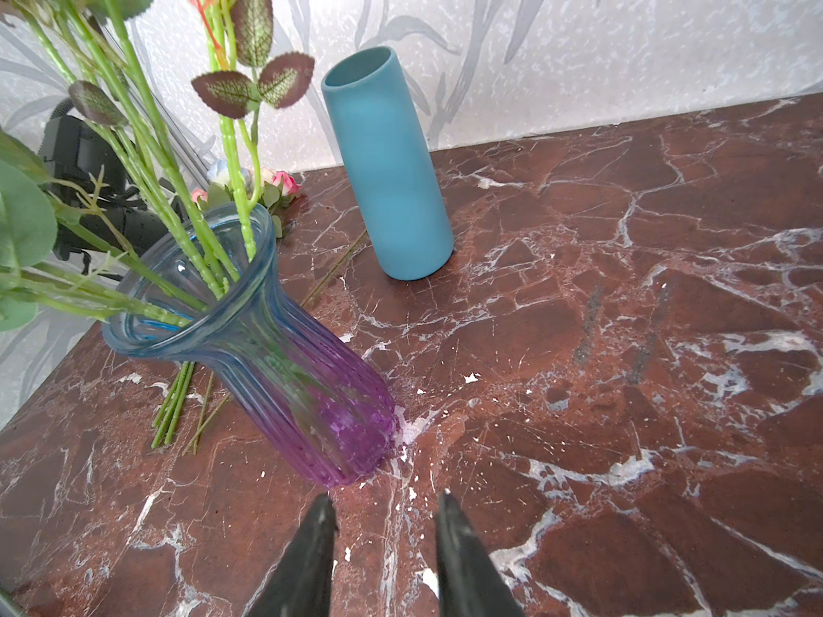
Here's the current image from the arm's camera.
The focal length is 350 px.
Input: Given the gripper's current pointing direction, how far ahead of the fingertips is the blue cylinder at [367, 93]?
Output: About 27.0 cm, forward only.
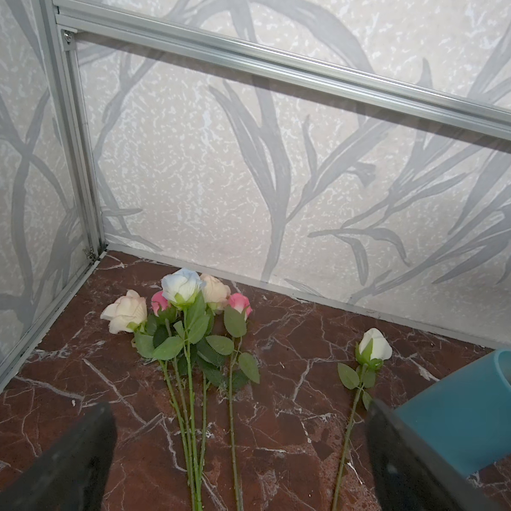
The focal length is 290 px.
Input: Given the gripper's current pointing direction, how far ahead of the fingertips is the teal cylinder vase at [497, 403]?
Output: About 13.6 cm, forward only.
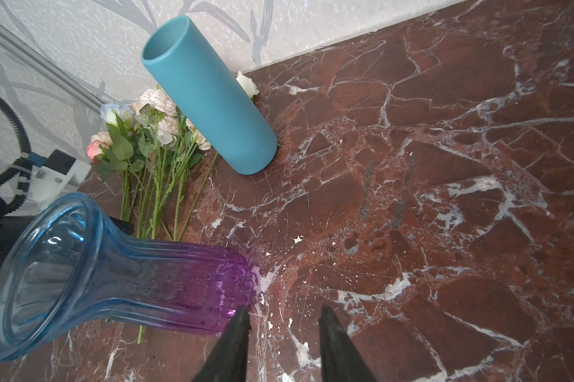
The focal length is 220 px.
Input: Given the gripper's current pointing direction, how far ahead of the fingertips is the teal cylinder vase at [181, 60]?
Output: About 20.2 cm, forward only.
